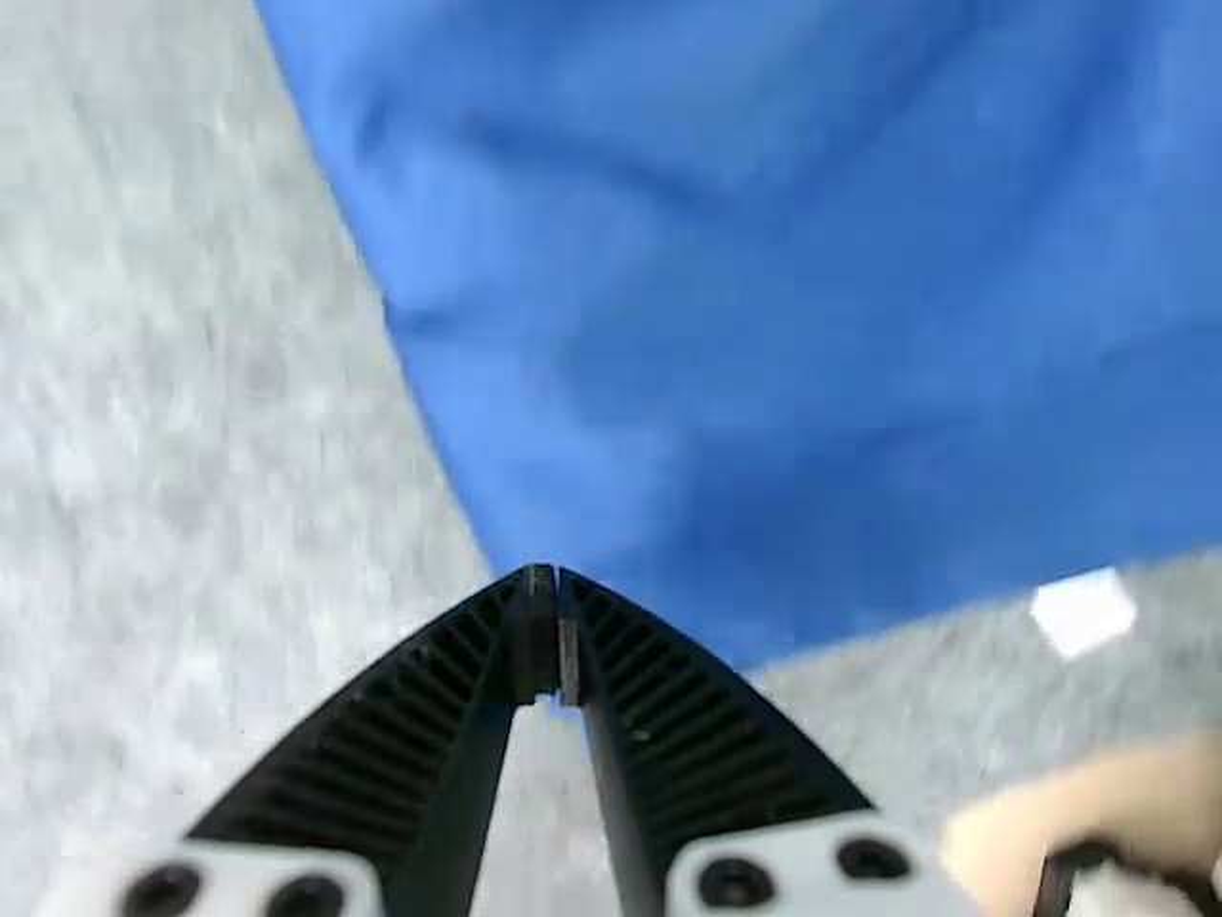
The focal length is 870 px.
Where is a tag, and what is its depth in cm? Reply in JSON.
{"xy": [1083, 612], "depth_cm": 18.9}
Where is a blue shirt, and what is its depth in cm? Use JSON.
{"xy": [802, 287], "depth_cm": 16.0}
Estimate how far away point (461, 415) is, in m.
0.171
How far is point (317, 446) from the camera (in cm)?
17.4
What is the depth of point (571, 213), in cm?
15.4
